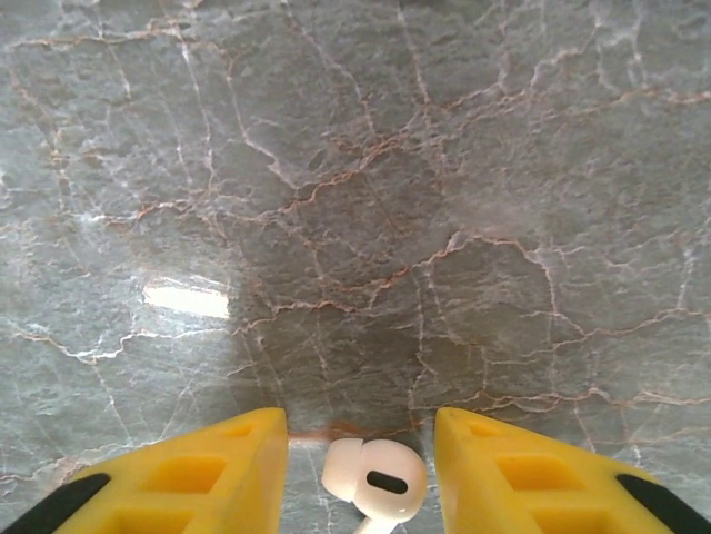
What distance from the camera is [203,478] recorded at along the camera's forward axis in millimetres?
72

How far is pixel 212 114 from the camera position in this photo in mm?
75

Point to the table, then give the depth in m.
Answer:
(333, 167), 0.077 m

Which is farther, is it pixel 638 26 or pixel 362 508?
pixel 362 508

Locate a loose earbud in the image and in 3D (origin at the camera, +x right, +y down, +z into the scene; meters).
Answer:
(376, 480), at (0.003, 0.043, 0.086)

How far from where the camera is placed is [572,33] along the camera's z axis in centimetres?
6.7

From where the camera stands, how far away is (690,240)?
7.7 cm

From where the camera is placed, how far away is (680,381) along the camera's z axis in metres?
0.086

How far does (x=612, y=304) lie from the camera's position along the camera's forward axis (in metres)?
0.082

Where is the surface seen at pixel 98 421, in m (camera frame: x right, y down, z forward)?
(-0.061, 0.037, 0.100)

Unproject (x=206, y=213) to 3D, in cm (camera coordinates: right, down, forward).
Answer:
(-2.9, -0.9, 8.1)

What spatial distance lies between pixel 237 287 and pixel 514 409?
6.3cm

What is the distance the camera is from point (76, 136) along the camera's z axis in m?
0.078

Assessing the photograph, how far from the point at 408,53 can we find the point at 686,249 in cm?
6.0

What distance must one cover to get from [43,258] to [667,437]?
0.441ft

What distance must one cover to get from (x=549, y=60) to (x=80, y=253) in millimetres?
93

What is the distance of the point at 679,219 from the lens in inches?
2.98
